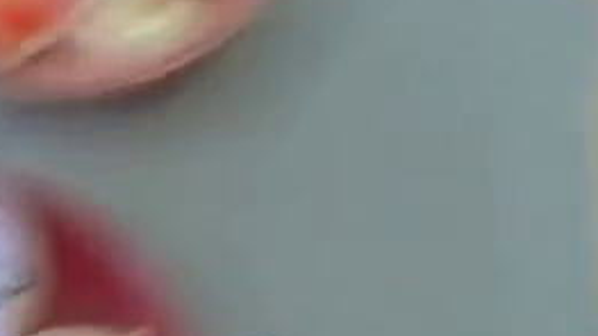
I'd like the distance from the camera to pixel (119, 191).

12.6 in.

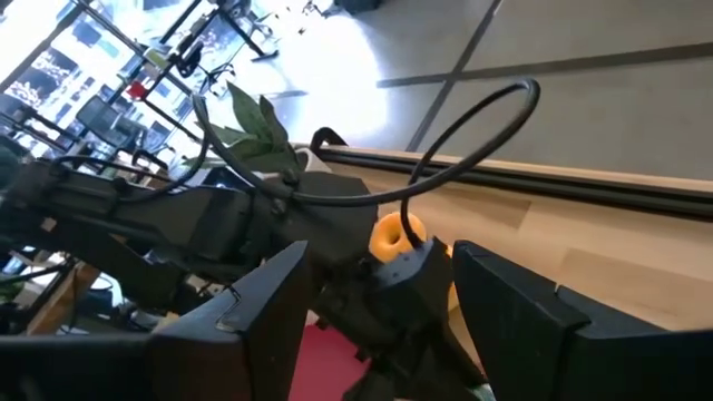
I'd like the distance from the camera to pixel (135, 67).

147.0 in.

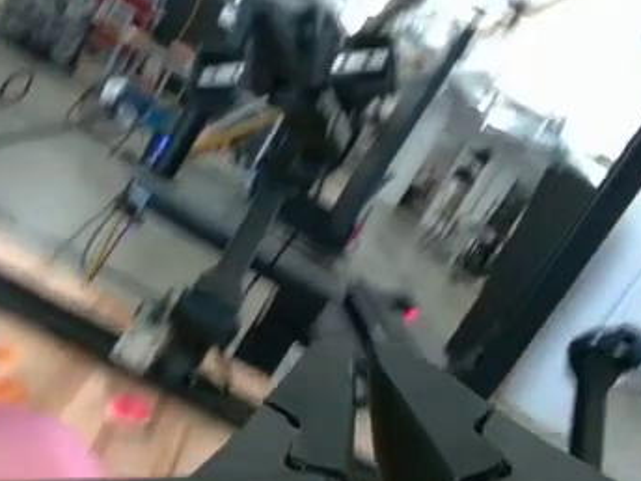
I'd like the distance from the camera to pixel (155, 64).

170.1 in.

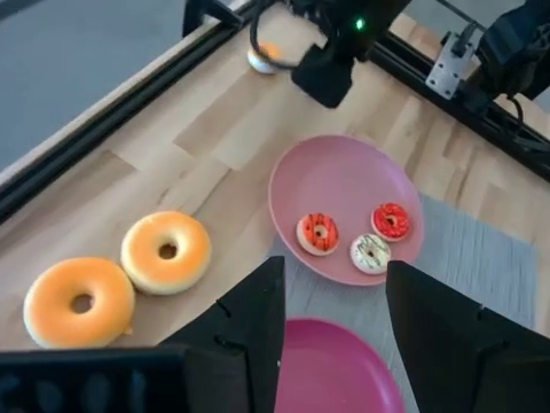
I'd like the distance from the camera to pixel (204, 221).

16.3 in.

